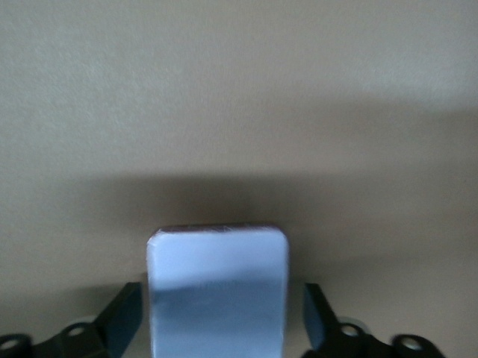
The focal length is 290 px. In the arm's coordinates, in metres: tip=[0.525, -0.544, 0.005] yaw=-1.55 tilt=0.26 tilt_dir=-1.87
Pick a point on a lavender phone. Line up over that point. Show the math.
Lavender phone: at (216, 286)
Going straight down, the gripper lands at: (223, 291)
Error right in the picture ≈ -0.007 m
Error up in the picture ≈ 0.016 m
Picture right, in the arm's axes = (cos(yaw), sin(yaw)) = (cos(-1.55), sin(-1.55)) = (0.021, -1.000)
Picture up, in the arm's axes = (-sin(yaw), cos(yaw)) = (1.000, 0.021)
Move = error right × picture right + error up × picture up = -0.007 × (0.021, -1.000) + 0.016 × (1.000, 0.021) = (0.016, 0.007) m
New position = tip + move = (0.525, -0.544) + (0.016, 0.007) = (0.541, -0.537) m
Distance to move = √(0.016² + 0.007²) = 0.017 m
Lined up already (within 0.02 m)? 0.017 < 0.02, so yes
